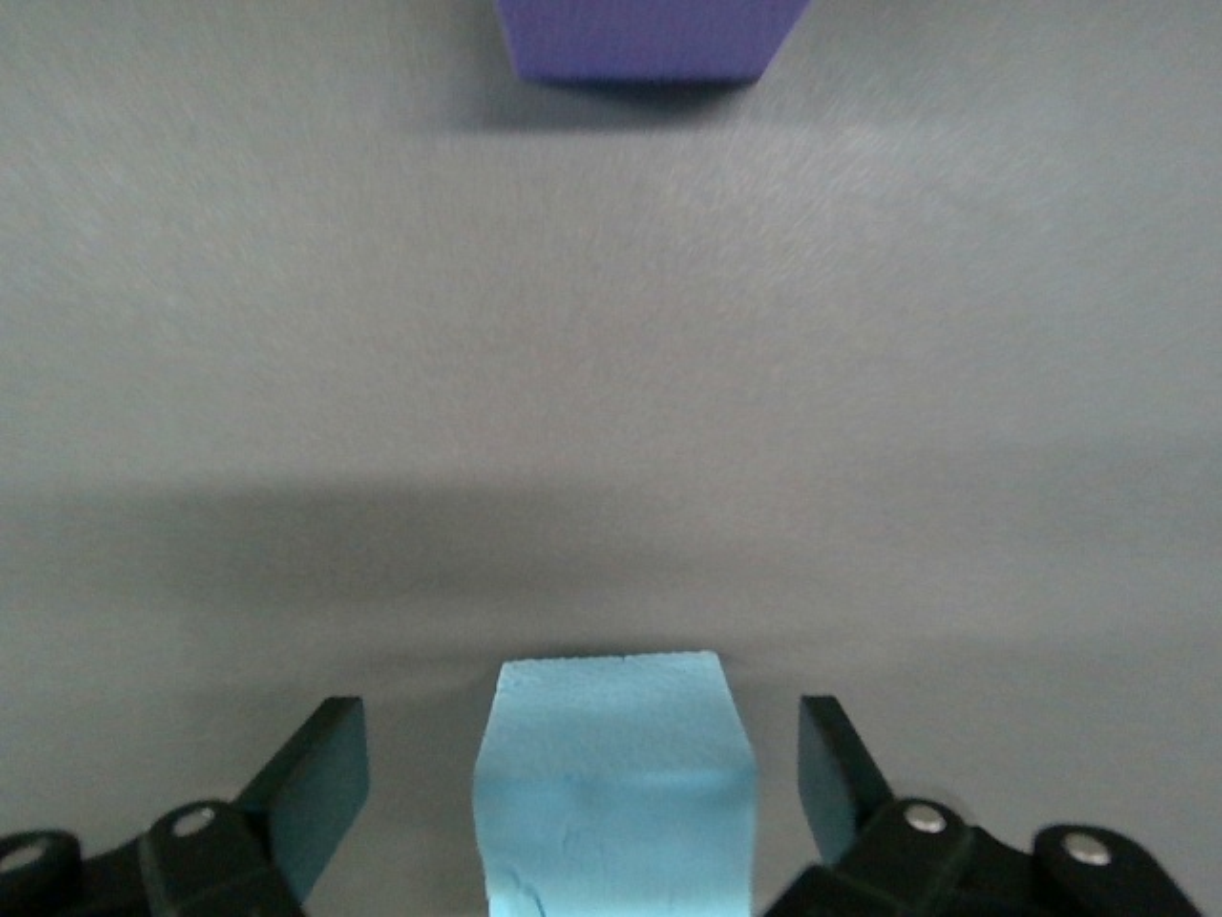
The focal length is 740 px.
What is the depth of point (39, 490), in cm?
19.2
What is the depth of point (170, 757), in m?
0.205
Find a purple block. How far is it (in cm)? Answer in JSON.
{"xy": [562, 39], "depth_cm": 15.6}
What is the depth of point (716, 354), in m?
0.195
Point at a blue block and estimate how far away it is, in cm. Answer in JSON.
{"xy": [617, 763], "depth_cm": 14.8}
